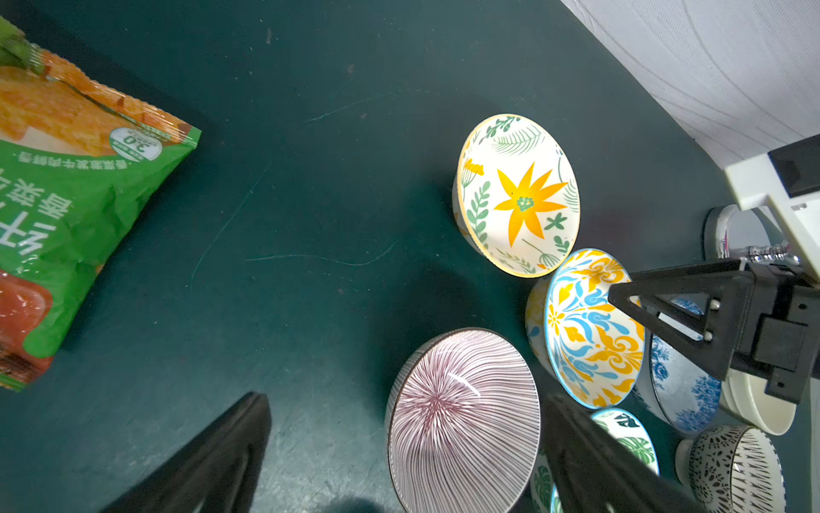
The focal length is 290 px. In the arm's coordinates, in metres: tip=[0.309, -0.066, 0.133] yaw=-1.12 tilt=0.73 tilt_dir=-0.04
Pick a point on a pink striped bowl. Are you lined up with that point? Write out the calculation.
Pink striped bowl: pixel (461, 422)
Spot straight below the gripper: (339, 350)
Offset right in the picture: about 0.091 m
Offset up in the picture: about -0.053 m
Picture right, in the arm's axes = (cos(yaw), sin(yaw)) = (cos(-1.12), sin(-1.12)) = (0.436, -0.900)
Picture up, in the arm's axes = (-sin(yaw), cos(yaw)) = (0.900, 0.436)
Move = offset right * picture right + offset up * picture up = 0.091 * (0.436, -0.900) + (-0.053) * (0.900, 0.436) = (-0.008, -0.105) m
Goal = tip + move = (0.309, -0.066) + (-0.008, -0.105) = (0.301, -0.171) m
Distance to move = sqrt((-0.008)^2 + (-0.105)^2) = 0.105 m
Lined up (within 0.02 m)? 0.105 >= 0.02, so no
